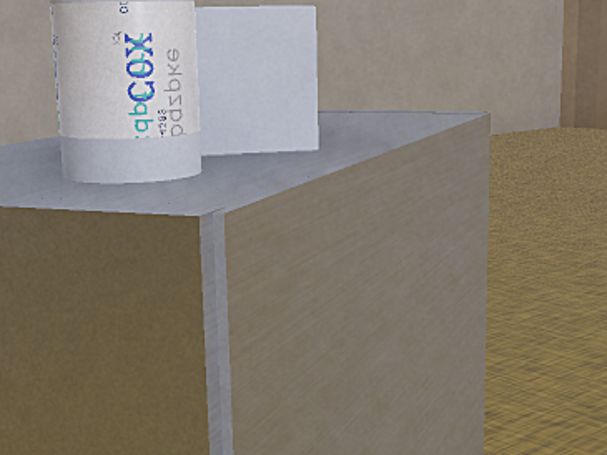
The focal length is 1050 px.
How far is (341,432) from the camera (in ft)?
1.308

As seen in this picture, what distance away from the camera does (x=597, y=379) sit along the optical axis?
41.17 inches

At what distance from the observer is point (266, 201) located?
32.2 cm

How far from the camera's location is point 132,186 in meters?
0.350

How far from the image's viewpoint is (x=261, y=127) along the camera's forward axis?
433mm

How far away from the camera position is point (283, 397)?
0.342m

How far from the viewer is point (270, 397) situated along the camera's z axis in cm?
33.2
